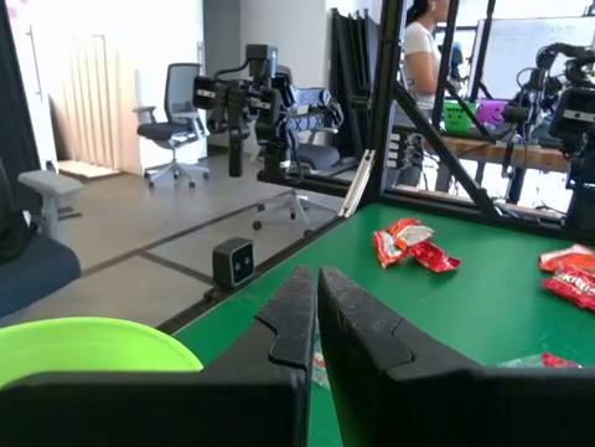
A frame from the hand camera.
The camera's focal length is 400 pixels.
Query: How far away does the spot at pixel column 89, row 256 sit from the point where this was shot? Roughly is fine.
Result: 247 cm
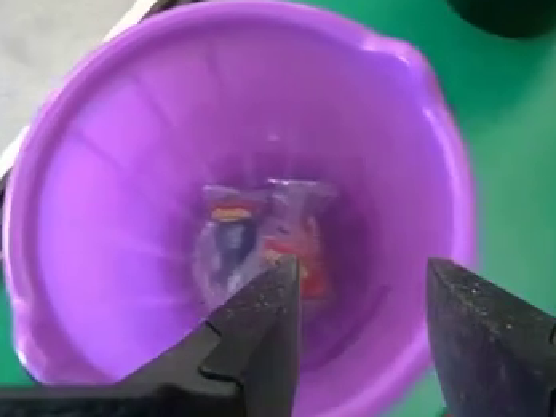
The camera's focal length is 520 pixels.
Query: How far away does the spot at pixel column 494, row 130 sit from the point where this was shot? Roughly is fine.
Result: 32 cm
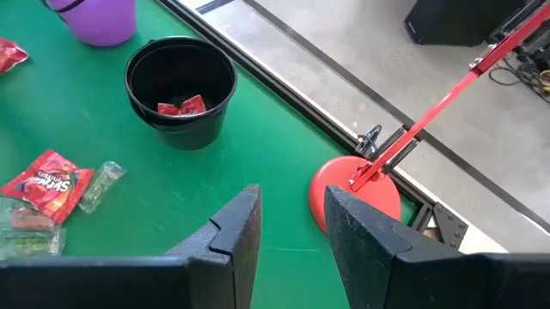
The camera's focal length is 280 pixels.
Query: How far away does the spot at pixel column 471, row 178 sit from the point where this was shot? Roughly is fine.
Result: 161 cm
